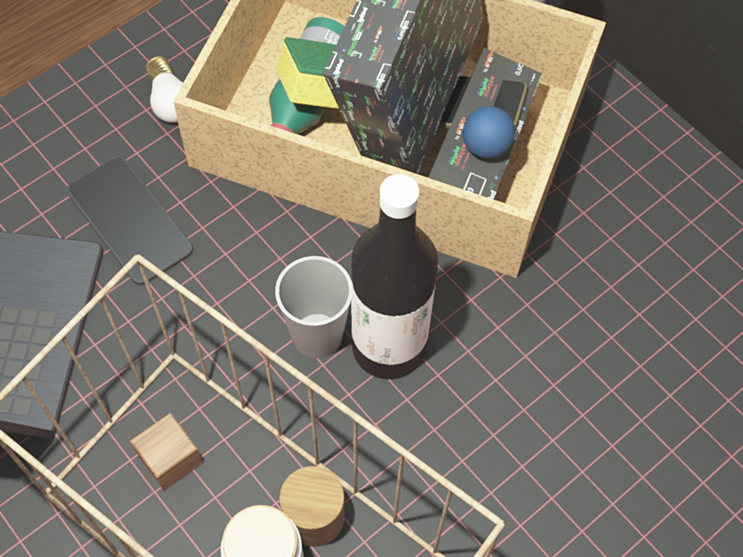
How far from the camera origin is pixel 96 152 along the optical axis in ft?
4.10

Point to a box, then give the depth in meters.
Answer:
(400, 73), 1.028 meters

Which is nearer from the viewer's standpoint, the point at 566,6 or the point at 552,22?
the point at 552,22

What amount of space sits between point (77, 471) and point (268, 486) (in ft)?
0.61

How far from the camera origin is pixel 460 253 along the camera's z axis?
118.5 centimetres

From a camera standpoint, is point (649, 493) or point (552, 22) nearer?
point (649, 493)

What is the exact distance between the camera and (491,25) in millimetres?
1246

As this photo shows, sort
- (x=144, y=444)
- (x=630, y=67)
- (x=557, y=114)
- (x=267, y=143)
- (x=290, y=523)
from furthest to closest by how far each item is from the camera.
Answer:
1. (x=630, y=67)
2. (x=557, y=114)
3. (x=267, y=143)
4. (x=144, y=444)
5. (x=290, y=523)

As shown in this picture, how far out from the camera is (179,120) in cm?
116.5

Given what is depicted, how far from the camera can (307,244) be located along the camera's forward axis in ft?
3.94

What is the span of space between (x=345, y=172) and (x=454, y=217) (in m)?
0.12

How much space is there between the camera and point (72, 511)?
101.9 centimetres

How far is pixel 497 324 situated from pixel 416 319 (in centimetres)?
16.9

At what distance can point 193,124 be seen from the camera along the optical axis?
116.1 cm

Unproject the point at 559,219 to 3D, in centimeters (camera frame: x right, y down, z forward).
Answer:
(20.3, -6.4, 121.9)

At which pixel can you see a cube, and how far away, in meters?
(167, 451), 1.048 meters

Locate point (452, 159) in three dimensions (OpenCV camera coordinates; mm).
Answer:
(84, -123, 1164)

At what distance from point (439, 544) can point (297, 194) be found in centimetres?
39.8

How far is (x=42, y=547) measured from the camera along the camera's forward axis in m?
1.05
